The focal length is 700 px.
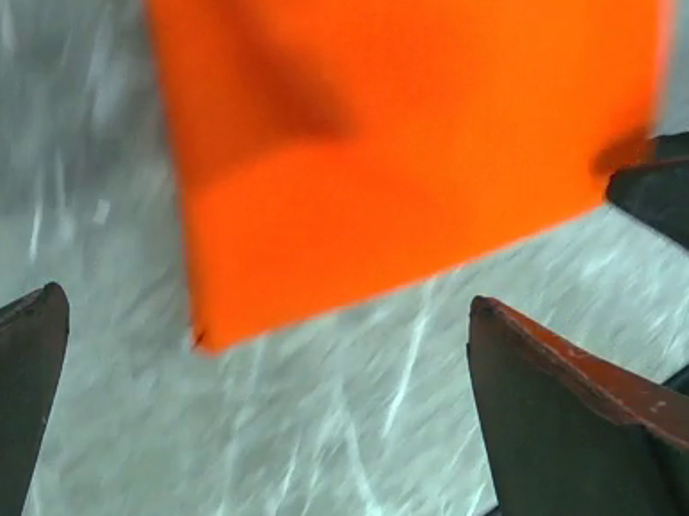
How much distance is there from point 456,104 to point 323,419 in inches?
5.33

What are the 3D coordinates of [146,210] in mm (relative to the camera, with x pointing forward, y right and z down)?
(201, -58, -14)

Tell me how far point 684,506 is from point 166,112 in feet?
0.528

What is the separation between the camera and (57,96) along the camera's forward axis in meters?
0.173

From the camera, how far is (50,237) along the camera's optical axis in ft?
0.614

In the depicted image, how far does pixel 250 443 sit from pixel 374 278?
81mm

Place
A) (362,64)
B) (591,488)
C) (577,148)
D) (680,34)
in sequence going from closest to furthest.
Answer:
(591,488), (362,64), (577,148), (680,34)

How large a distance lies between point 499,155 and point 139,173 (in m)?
0.130

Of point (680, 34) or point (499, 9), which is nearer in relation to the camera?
point (499, 9)

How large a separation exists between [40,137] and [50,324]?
0.062m

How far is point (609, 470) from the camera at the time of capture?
0.085 m

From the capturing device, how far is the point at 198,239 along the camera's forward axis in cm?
20.7

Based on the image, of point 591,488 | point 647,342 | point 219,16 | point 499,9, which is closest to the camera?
point 591,488

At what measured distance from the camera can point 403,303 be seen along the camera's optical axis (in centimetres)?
28.6

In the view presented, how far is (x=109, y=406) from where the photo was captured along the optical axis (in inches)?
8.72

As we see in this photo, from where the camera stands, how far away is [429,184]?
0.798 ft

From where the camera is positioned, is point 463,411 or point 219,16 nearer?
point 219,16

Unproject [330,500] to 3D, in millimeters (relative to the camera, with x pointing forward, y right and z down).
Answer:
(311, -7, 106)

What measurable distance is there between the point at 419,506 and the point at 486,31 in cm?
23.5

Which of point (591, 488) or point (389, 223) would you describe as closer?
point (591, 488)

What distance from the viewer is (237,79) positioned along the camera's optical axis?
0.193m

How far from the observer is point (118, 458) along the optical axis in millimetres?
233

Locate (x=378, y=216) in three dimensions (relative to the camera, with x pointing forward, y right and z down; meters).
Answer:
(0.238, 0.011, -0.014)
